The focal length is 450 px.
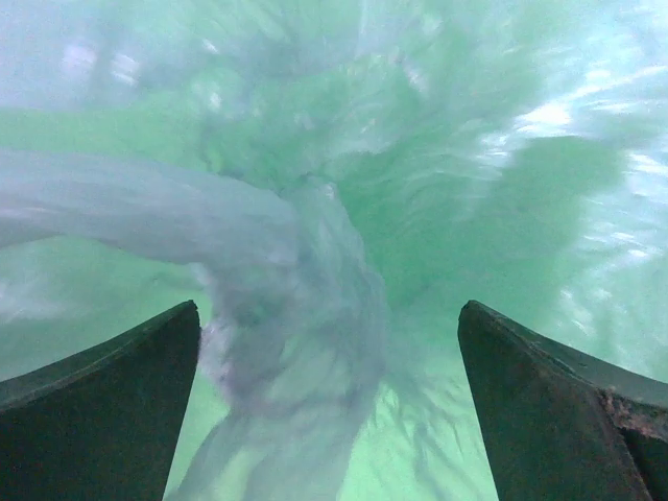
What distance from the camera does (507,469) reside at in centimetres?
10.8

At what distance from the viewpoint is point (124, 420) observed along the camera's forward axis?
0.308 feet

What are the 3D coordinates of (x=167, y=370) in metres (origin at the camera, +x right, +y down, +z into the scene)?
(-0.044, 0.032, 0.118)

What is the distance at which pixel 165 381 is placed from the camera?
0.116m

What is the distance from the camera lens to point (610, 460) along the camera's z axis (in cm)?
6.8

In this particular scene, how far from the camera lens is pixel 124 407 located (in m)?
0.095

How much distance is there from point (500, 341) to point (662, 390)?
1.54 inches

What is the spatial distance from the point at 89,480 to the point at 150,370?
0.030m

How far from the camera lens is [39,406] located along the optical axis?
2.68 inches

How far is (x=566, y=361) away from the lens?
0.296 ft

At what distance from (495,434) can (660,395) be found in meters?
0.053

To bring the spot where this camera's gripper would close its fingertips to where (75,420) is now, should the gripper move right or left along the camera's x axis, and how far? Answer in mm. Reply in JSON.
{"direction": "left", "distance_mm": 43}

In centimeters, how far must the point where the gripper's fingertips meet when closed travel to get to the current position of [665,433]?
10.2

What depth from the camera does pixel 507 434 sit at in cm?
10.8

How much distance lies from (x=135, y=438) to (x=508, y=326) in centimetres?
9.3

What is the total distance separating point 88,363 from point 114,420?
0.013m

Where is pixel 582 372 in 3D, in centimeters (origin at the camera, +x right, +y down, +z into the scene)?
(4.7, 2.3, 8.5)

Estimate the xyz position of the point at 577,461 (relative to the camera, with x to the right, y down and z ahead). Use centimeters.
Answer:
(4.2, 3.7, 7.7)

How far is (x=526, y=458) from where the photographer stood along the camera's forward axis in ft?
0.320
